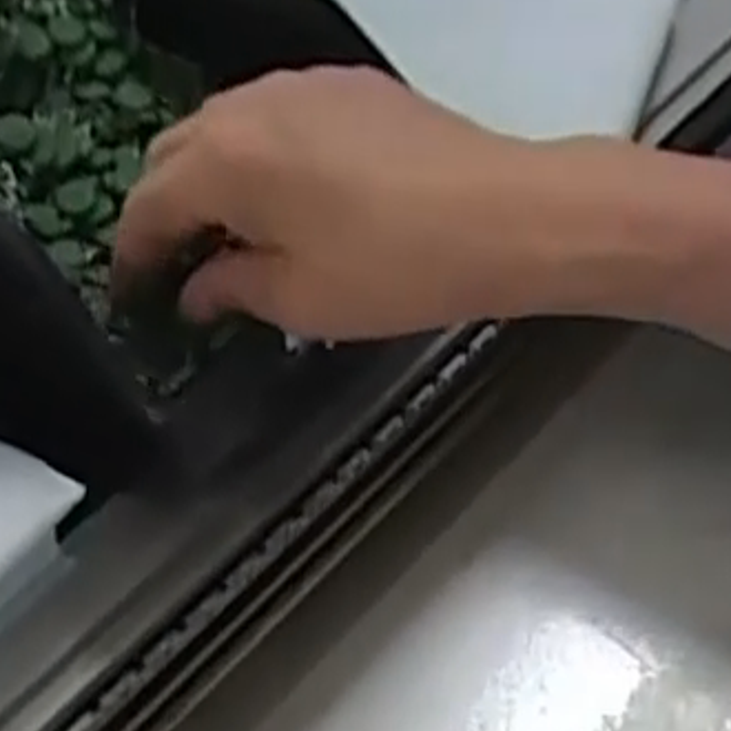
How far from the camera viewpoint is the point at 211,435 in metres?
0.421

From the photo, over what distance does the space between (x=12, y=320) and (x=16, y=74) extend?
117 millimetres

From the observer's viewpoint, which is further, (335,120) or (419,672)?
(419,672)

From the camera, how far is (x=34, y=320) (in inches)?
16.21

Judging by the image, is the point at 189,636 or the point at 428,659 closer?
the point at 189,636

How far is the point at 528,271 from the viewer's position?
1.175 ft

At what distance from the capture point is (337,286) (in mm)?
376

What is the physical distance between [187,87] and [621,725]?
285 mm

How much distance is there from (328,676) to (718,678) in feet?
0.489

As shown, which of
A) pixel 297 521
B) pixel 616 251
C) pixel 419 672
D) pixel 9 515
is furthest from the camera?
pixel 419 672

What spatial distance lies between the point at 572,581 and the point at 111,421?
0.232m

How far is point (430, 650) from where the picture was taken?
1.766 ft

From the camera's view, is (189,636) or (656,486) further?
(656,486)

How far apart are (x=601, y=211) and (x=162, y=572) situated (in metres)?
0.178

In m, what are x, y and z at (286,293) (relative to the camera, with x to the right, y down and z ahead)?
(-0.022, -0.020, 0.387)

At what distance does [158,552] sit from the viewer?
432mm

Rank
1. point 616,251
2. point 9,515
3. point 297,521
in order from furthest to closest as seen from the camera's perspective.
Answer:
point 297,521, point 9,515, point 616,251

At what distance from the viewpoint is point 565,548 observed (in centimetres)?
57.9

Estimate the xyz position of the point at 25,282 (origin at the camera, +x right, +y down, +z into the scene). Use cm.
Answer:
(-10.0, -2.5, 40.3)

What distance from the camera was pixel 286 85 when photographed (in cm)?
38.7

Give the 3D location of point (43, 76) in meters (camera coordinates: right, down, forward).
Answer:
(-0.116, -0.104, 0.498)

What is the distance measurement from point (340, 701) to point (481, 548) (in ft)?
0.302

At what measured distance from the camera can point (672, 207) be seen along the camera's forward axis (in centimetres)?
35.6
